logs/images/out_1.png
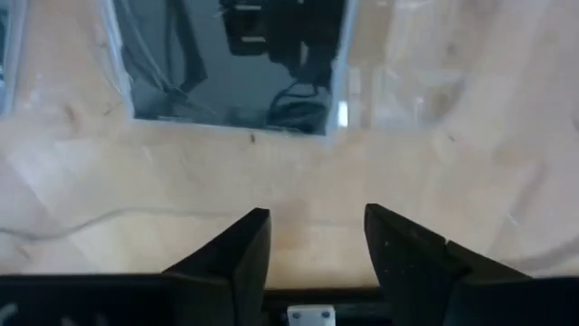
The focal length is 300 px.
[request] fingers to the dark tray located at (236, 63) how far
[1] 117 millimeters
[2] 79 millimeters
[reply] 1
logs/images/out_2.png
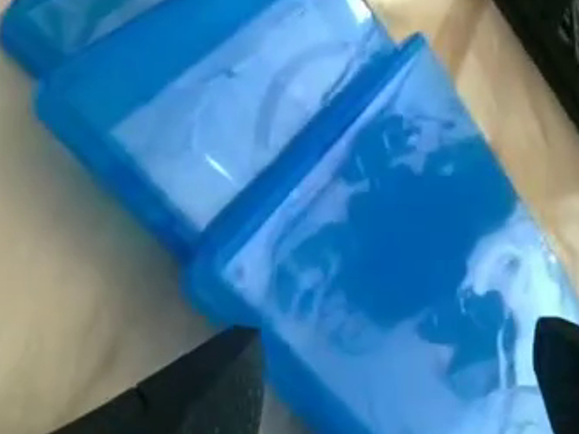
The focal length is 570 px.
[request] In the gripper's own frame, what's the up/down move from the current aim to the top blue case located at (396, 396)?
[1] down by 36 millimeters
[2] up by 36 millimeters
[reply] 1
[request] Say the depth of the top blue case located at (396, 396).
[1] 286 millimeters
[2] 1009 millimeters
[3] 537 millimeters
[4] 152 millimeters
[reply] 4
